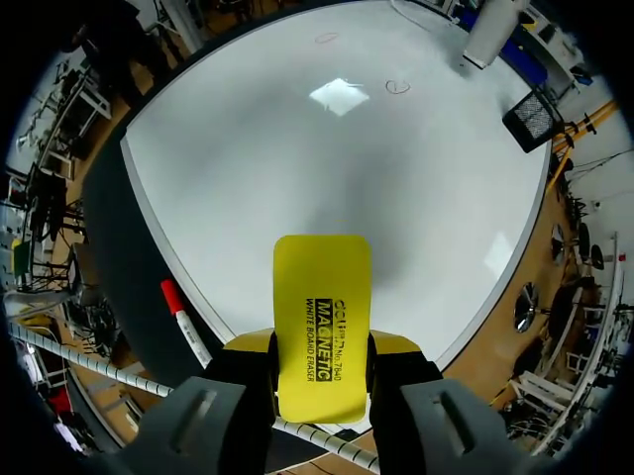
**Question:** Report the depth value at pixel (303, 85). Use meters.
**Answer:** 0.205 m

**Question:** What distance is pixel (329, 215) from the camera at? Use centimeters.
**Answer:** 18.6 cm

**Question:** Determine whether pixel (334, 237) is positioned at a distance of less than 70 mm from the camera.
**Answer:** no

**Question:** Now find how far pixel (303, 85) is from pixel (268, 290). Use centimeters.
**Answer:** 24.0 cm

